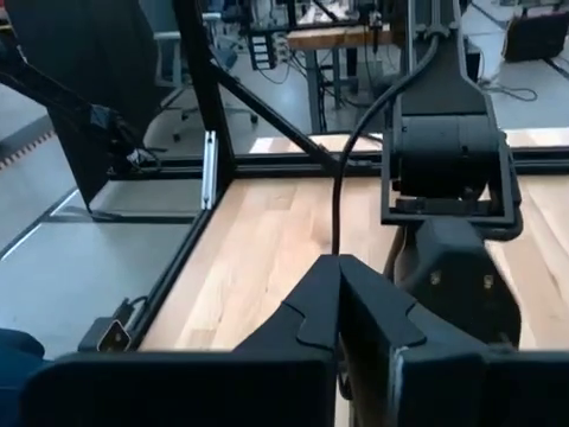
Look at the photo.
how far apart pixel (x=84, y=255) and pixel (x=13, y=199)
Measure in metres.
As the crow flies, pixel (x=84, y=255) to pixel (x=13, y=199) is 1.03 meters.
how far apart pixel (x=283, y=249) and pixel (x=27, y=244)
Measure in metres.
As the crow flies, pixel (x=283, y=249) to pixel (x=27, y=244) is 2.08 meters.
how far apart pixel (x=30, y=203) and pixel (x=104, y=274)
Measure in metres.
As the crow flies, pixel (x=30, y=203) to pixel (x=104, y=274) is 1.09 meters.
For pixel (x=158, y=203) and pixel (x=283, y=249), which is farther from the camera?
Comparing pixel (x=158, y=203) with pixel (x=283, y=249), the object at greater depth is pixel (x=158, y=203).
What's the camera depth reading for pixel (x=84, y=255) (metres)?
Pixel (x=84, y=255) is at a depth of 2.00 meters.
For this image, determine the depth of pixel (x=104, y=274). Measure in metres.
The distance between the lens and pixel (x=104, y=274) is 1.85 meters.
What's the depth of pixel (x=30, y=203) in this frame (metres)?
Pixel (x=30, y=203) is at a depth of 2.53 meters.
